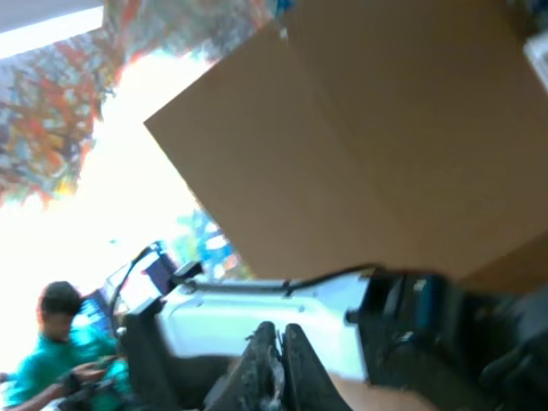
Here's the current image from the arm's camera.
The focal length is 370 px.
At what distance from the camera does the point at <171, 77> appear?

Approx. 2.16 meters.

Quick one: depth of the point at <82, 46>?

Approx. 2.11 meters.

From the point at <87, 72>, how far is the point at <40, 21>?

Approx. 0.34 meters.

Compute the depth of the point at <51, 79> in camera coordinates.

Approx. 2.11 meters.

what depth is the point at <40, 21> at

Approx. 2.04 meters.

How far is the point at <87, 72> from me, looking through this camera?

Approx. 2.11 meters.

